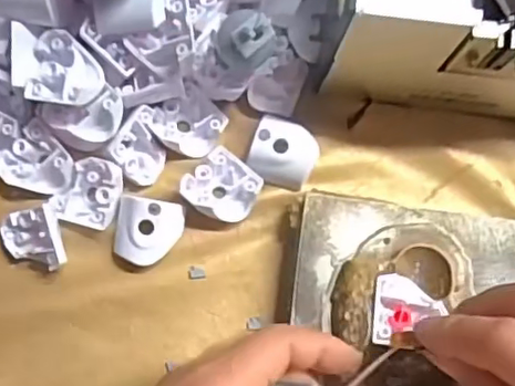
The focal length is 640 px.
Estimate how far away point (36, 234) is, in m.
0.29
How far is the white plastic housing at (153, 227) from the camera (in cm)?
30.2
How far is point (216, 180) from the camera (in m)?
0.30
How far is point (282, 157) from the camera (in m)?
0.30
